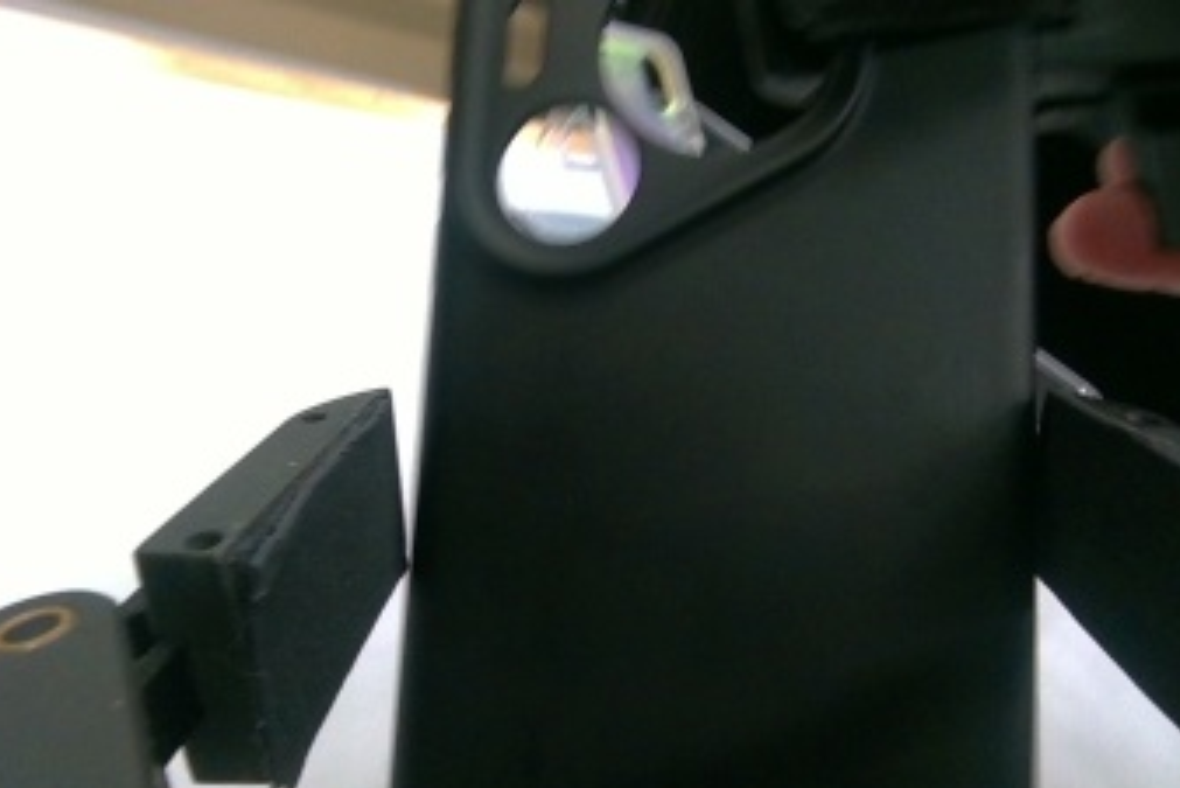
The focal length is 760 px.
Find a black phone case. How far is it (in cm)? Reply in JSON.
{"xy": [719, 607], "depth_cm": 7.9}
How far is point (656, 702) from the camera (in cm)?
7.7
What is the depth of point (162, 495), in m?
0.170
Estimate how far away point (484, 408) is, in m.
0.087
